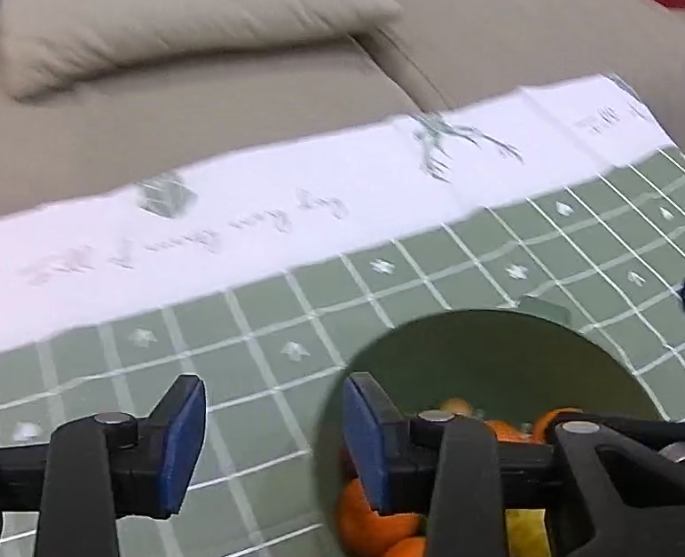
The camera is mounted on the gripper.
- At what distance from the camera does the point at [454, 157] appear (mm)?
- The depth is 619 mm.
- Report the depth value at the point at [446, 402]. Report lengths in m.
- 0.400 m.
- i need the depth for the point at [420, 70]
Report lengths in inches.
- Depth: 29.4 in.
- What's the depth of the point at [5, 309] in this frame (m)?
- The camera is 0.460 m from the point at [5, 309].
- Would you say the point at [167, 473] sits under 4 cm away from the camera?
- no
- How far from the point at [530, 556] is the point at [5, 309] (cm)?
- My estimate is 40.2 cm.
